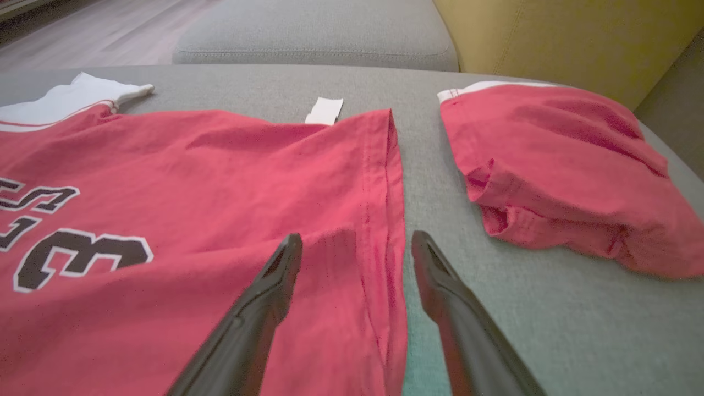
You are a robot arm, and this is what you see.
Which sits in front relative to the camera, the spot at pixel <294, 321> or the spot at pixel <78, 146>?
the spot at pixel <294, 321>
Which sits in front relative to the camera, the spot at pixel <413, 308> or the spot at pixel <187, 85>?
the spot at pixel <413, 308>
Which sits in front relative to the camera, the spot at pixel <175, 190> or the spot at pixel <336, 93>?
the spot at pixel <175, 190>
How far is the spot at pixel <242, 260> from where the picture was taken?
roughly 12.9 cm
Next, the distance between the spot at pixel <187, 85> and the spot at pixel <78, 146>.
roughly 13.1 cm
